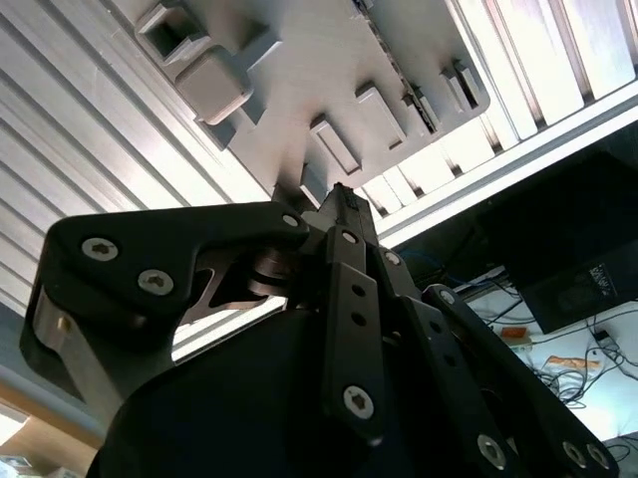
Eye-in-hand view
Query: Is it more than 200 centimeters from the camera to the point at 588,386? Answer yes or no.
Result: No.
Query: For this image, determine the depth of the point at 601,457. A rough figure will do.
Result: 8 centimeters.
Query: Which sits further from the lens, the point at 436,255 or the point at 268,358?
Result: The point at 436,255.
